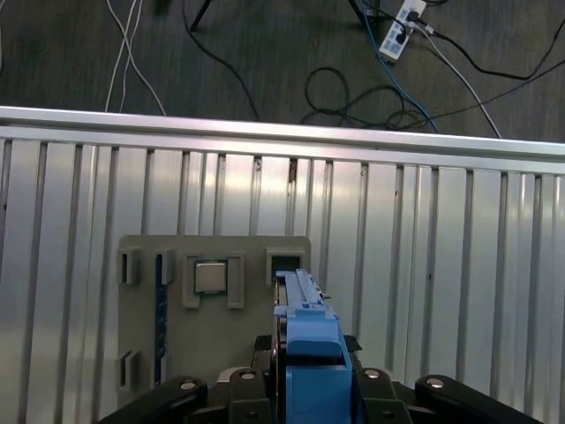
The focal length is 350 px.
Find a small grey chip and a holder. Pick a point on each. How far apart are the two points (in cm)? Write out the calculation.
Small grey chip: pixel (209, 276), depth ~ 36.8 cm
Holder: pixel (212, 335), depth ~ 37.4 cm
Gap in the image plane ~ 6.5 cm
Depth gap = 37.4 - 36.8 = 0.6 cm
Straight-line distance = sqrt(gap in the image plane**2 + depth gap**2) = sqrt(6.5**2 + 0.6**2) = 6.5 cm
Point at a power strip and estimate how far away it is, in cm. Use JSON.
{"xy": [401, 22], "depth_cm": 121.5}
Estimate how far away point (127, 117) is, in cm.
38.9
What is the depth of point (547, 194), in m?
0.39
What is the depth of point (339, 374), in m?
0.11
